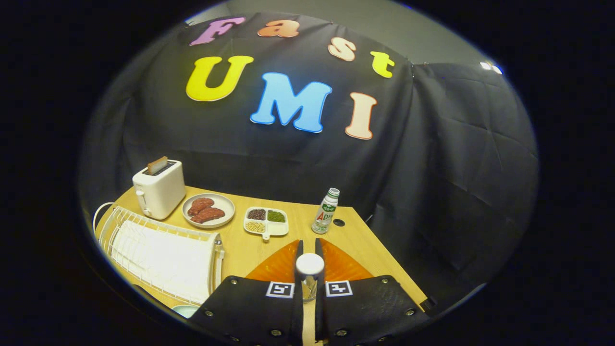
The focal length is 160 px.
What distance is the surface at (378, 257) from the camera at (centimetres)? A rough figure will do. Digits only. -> 44
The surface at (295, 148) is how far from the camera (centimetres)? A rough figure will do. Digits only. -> 75
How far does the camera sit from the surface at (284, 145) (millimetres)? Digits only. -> 726
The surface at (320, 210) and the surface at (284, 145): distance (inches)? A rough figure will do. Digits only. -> 16
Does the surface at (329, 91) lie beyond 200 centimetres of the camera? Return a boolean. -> false
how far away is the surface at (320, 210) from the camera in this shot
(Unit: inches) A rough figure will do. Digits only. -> 20
